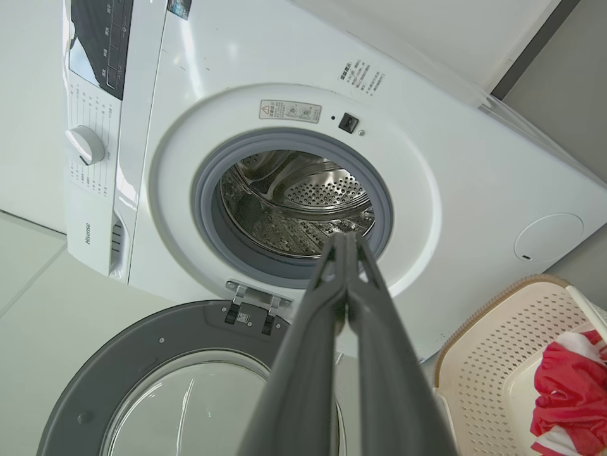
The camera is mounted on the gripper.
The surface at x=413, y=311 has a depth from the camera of 62.7 centimetres.
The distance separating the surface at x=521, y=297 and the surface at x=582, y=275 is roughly 14.6 centimetres.
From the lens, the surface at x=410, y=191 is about 47.3 centimetres away.
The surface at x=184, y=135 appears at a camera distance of 46.2 centimetres.
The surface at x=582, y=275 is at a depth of 47.8 centimetres.
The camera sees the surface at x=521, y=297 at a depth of 44.8 centimetres.
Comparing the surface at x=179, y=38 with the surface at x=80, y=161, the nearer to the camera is the surface at x=179, y=38.
